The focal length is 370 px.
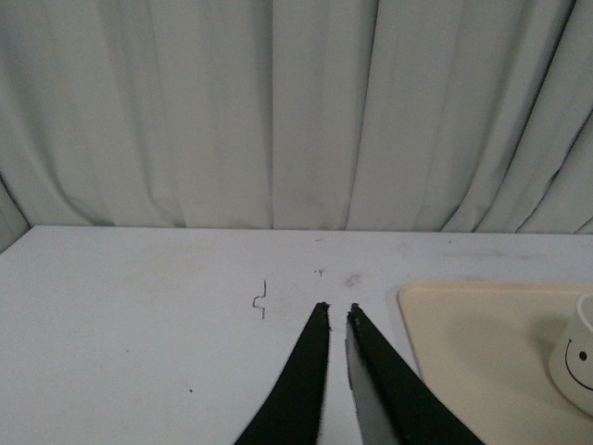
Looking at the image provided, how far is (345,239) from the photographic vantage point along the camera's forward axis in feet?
1.98

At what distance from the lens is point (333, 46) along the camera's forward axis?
0.43m

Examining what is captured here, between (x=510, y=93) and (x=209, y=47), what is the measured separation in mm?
379

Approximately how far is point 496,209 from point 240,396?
1.582 feet

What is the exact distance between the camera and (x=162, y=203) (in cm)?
58.9

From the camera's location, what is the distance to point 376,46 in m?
0.43

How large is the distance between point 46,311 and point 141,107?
0.29 metres

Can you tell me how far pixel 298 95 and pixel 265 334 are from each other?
0.29 meters

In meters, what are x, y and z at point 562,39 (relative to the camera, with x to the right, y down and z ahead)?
(0.313, -0.221, 0.431)

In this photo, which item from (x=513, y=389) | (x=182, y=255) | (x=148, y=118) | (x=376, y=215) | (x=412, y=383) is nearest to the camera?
(x=412, y=383)

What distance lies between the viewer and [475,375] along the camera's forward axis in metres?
0.38

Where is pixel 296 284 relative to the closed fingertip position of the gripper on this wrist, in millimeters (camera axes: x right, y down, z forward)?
(-9, 56, 405)

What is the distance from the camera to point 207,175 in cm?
54.4

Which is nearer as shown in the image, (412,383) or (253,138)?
(412,383)

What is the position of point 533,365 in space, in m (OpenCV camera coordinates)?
(0.255, 0.148, 0.393)

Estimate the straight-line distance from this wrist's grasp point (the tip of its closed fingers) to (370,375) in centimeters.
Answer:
2.9

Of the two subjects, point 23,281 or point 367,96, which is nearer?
point 367,96

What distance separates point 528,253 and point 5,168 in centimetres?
81.6

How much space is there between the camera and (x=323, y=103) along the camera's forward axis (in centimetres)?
47.4

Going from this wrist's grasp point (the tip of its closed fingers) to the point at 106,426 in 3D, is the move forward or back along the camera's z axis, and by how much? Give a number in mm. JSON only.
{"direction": "forward", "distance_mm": 225}

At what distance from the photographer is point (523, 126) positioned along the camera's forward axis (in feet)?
1.66

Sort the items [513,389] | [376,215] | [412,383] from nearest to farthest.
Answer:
1. [412,383]
2. [513,389]
3. [376,215]

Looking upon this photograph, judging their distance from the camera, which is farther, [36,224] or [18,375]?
[36,224]

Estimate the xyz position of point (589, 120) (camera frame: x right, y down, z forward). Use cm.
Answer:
(39.4, -14.3, 49.2)

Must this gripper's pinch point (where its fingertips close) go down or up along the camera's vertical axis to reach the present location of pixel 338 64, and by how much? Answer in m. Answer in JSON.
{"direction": "up", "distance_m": 0.219}

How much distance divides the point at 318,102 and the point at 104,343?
0.38 metres

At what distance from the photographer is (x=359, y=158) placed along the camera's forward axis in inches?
20.50
